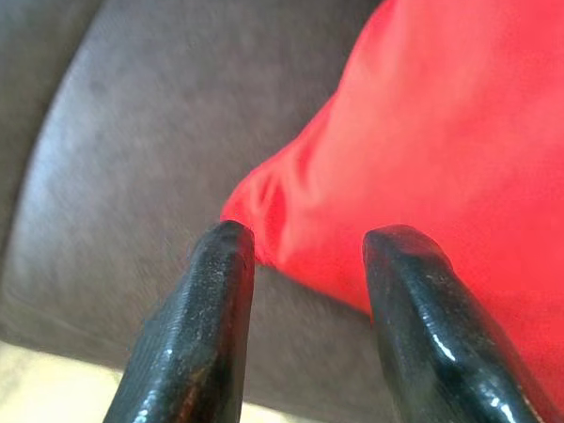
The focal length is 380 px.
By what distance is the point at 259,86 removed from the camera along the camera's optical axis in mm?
287

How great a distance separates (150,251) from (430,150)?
0.188 m

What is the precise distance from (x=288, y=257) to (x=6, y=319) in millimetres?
230

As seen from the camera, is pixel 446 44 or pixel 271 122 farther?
pixel 271 122

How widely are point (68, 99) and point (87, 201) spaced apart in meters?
0.102

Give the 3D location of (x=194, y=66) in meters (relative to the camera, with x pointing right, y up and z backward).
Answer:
(-0.070, 0.116, -0.304)

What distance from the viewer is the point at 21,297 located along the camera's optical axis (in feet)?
0.913

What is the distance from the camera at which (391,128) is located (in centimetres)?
17.6

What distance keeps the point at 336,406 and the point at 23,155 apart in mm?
305

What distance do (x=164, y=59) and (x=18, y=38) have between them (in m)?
0.156

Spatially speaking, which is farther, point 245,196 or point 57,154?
point 57,154

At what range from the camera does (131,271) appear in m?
0.260

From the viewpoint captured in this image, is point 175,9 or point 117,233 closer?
point 117,233

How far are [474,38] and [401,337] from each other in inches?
5.78

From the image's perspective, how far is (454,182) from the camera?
0.520 ft

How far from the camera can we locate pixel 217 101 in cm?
28.6

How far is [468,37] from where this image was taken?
0.164 m

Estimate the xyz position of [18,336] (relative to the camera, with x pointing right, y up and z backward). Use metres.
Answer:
(-0.199, -0.095, -0.286)

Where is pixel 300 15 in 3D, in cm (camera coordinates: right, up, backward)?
(1.5, 16.4, -31.8)

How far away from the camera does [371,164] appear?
0.179 meters

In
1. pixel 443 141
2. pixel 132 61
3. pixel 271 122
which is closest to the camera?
pixel 443 141

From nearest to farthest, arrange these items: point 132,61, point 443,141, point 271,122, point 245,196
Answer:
point 443,141 < point 245,196 < point 271,122 < point 132,61

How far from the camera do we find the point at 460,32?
167mm
